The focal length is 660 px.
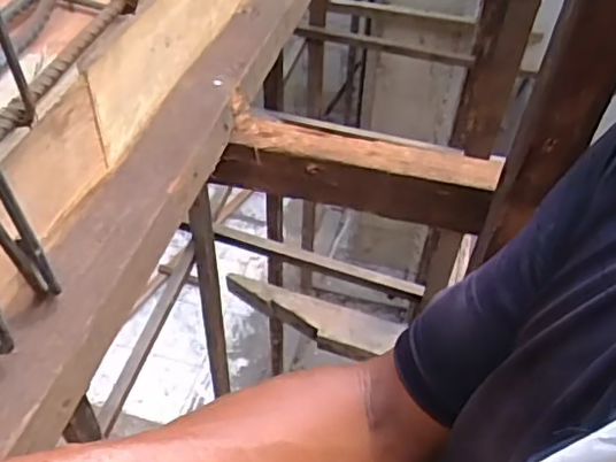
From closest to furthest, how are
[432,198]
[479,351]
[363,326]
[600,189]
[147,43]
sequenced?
1. [600,189]
2. [479,351]
3. [147,43]
4. [432,198]
5. [363,326]

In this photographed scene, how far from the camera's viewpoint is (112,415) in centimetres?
151.6

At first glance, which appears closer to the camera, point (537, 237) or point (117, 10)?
point (537, 237)

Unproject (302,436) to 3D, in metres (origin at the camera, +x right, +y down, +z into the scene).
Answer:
(-0.003, 0.115, 0.371)

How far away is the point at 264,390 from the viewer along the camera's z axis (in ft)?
1.29

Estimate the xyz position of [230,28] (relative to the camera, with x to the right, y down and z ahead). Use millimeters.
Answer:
(-93, -242, 787)

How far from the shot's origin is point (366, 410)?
1.293 ft

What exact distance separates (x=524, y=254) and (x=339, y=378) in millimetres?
140

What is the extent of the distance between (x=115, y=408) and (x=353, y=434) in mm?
1285

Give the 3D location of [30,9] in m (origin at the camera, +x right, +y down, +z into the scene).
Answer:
(-0.228, -0.182, 0.542)

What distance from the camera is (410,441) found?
1.281 ft

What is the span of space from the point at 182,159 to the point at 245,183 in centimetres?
15.3

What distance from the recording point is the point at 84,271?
1.723 feet

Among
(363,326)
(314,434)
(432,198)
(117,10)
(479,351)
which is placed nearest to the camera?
(479,351)

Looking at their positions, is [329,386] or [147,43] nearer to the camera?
[329,386]

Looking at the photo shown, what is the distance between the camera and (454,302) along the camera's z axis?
358 mm

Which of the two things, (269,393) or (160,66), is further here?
(160,66)

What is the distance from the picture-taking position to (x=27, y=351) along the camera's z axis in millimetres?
472

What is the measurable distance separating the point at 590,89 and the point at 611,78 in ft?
0.05

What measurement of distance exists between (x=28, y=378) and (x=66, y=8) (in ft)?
1.03

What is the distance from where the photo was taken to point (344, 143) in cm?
73.2

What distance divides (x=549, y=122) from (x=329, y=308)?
4.001 ft

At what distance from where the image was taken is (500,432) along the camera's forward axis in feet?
0.97
